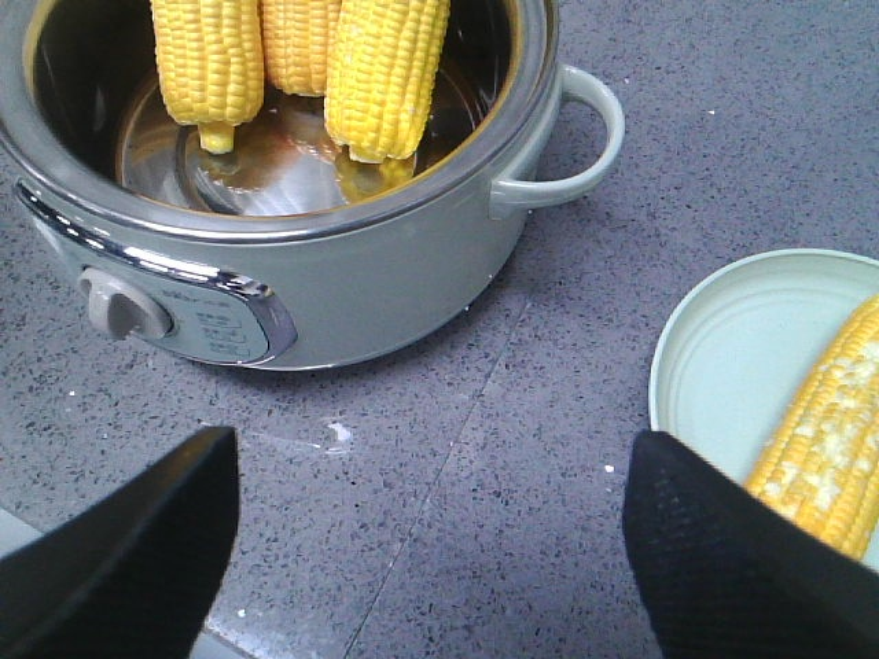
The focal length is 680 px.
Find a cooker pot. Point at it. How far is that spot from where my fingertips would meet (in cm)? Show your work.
Where the fingertips would meet: pixel (443, 478), depth ≈ 12.0 cm
Cooker pot: pixel (257, 264), depth ≈ 24.6 cm
Ahead = object depth - fingertip depth = 24.6 - 12.0 = 12.6 cm
Right of the fingertips ≈ -6.7 cm
Down from the fingertips ≈ -4.6 cm
Distance = √(ahead² + right² + down²) = √(12.6² + (-6.7)² + (-4.6)²) = 15.0 cm
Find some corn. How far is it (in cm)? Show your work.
Location: (386, 54)
Opposite edges: (328, 65), (433, 86)
Apparent span = √((433 - 328)² + (86 - 65)²) = 107 px
Actual span ≈ 4.9 cm
Distance = focal length · actual span / apparent span = 680 · 4.9 / 107 = 31.1 cm
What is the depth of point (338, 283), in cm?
26.3
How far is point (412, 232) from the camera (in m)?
0.255
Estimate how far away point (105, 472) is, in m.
0.328
